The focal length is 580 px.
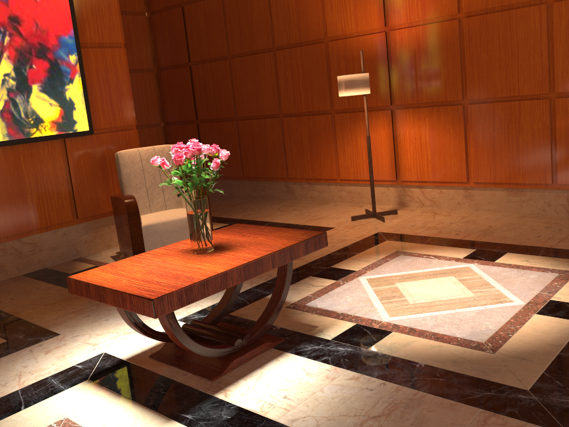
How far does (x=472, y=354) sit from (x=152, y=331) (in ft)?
5.23

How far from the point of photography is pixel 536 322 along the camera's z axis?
3.05 meters

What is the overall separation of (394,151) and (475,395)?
13.2 ft

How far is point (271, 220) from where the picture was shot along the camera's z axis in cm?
626

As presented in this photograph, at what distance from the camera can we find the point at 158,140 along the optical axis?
864 cm

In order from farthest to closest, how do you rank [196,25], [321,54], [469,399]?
[196,25] > [321,54] > [469,399]

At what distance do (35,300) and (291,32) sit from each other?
161 inches

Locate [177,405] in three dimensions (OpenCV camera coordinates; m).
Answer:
(-0.48, 0.85, 2.62)

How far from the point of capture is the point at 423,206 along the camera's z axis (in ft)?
20.0

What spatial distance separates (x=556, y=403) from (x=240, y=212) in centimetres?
490

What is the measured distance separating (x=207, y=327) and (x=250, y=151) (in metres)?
4.62

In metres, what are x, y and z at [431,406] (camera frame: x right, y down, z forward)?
(0.60, 0.78, 2.38)

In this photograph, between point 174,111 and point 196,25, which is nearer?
point 196,25

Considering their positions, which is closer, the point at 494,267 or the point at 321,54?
the point at 494,267

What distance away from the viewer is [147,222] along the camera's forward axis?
497cm

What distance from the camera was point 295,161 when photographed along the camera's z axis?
710 centimetres

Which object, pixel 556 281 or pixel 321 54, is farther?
pixel 321 54

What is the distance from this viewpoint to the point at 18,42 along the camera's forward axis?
16.0ft

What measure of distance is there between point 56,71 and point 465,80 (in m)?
3.76

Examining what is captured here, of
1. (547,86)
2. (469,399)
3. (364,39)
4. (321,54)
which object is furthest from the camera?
(321,54)

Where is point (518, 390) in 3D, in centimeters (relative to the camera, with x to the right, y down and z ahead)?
(97, 73, 243)

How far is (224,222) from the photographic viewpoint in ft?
21.2

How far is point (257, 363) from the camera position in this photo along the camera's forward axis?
2936mm
